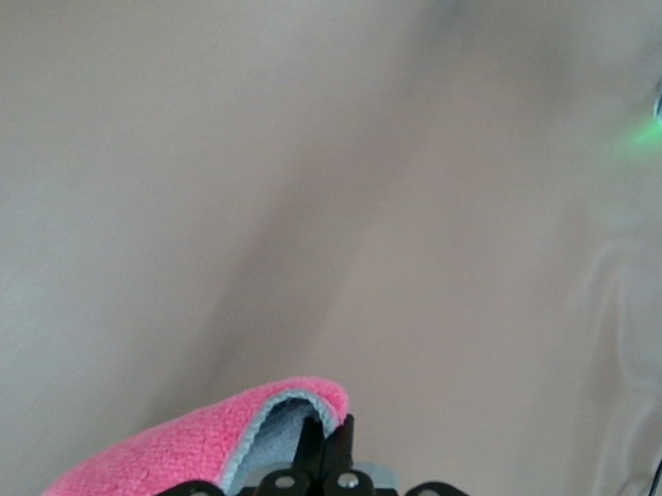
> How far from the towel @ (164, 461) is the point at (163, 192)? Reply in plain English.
The distance is about 287 mm.
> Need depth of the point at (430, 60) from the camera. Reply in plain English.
I'd estimate 583 mm.
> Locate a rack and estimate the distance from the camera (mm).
I don't see any rack in this image.
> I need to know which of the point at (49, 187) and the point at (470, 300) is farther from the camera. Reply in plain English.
The point at (470, 300) is deeper.
